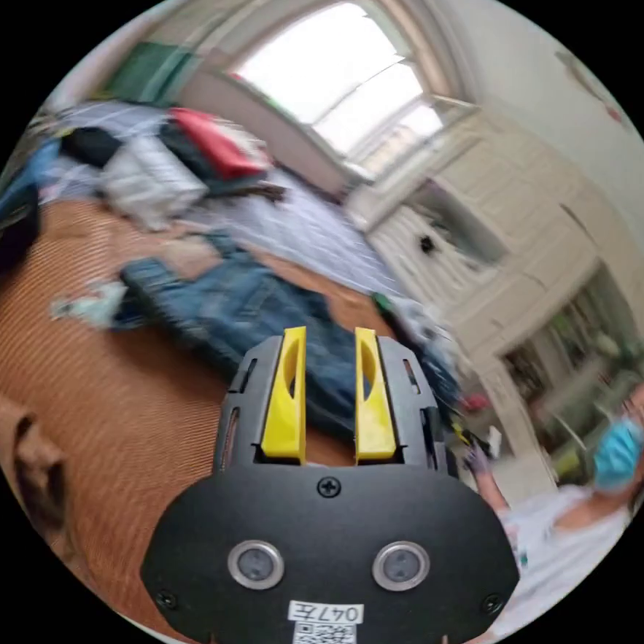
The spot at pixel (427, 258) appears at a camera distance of 7.0 ft.
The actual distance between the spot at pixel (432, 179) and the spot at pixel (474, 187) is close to 1.8 ft.
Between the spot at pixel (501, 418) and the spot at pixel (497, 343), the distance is 2.5 ft.
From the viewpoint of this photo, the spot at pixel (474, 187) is 5.7 ft away.
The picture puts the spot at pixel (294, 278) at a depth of 2.6 ft.
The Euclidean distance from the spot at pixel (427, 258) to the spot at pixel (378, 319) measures 4.8 ft.
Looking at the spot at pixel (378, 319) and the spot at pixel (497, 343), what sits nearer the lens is the spot at pixel (378, 319).
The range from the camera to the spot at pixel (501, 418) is 4.7 ft.
